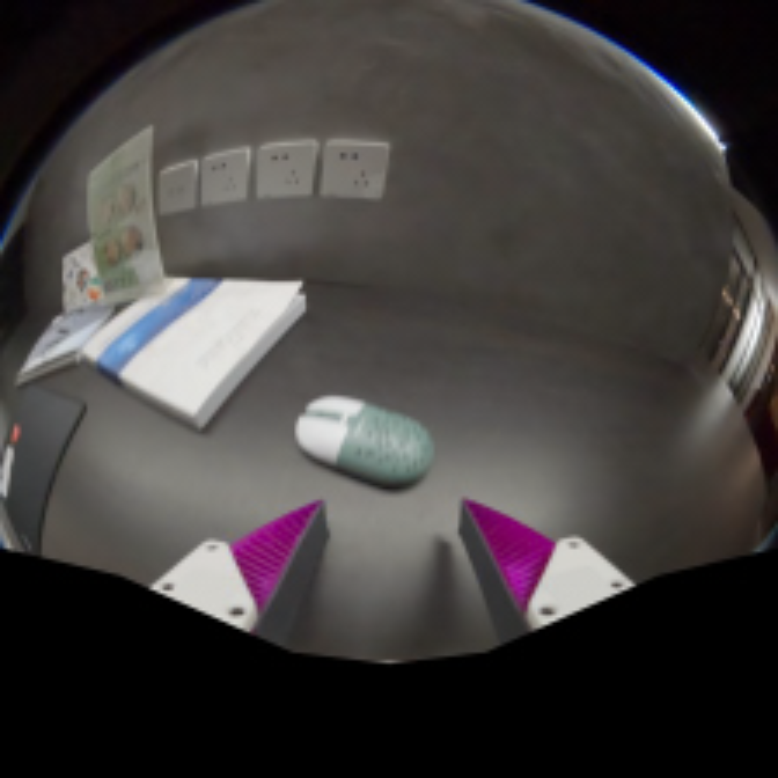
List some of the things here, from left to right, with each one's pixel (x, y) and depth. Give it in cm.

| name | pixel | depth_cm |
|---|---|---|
| white wall socket | [178, 185] | 31.3 |
| white book | [185, 349] | 27.3 |
| white wall socket | [224, 175] | 31.9 |
| white wall socket | [290, 168] | 32.9 |
| white wall socket | [352, 168] | 33.5 |
| green and white mouse | [362, 439] | 22.3 |

